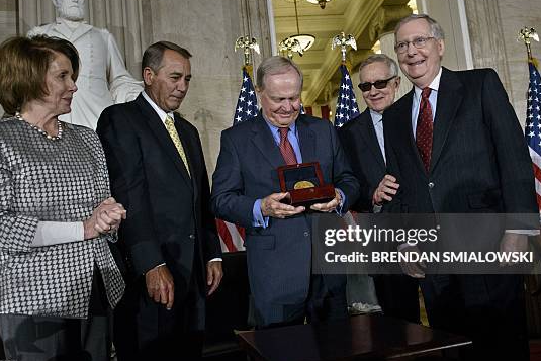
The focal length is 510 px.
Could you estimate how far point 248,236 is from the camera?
220 cm

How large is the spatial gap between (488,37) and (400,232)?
13.7 ft

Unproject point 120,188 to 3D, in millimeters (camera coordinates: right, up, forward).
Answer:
(-616, -33, 2082)

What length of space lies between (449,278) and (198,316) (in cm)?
105

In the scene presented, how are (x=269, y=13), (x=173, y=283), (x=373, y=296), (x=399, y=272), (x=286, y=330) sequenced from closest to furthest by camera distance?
(x=286, y=330), (x=173, y=283), (x=399, y=272), (x=373, y=296), (x=269, y=13)

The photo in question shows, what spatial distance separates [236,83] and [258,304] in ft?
11.0

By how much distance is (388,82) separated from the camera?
307 cm

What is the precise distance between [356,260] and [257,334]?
1247 millimetres

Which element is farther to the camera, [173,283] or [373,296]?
[373,296]

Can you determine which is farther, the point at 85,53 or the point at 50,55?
the point at 85,53

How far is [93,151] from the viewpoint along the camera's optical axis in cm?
186

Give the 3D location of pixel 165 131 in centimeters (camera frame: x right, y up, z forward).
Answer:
(-47, 22, 225)

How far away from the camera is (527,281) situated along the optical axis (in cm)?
472

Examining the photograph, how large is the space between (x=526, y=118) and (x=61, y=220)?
483cm

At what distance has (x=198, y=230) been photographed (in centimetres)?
224

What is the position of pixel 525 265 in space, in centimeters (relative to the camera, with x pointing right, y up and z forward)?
(100, -33, 204)

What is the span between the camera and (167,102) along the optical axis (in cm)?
232

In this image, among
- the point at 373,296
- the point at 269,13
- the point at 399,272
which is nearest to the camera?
the point at 399,272

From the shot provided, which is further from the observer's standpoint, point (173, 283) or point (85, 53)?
point (85, 53)

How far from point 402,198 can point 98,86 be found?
226 cm

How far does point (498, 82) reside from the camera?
2.16 m

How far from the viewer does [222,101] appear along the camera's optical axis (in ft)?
16.6

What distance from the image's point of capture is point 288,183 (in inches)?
78.3
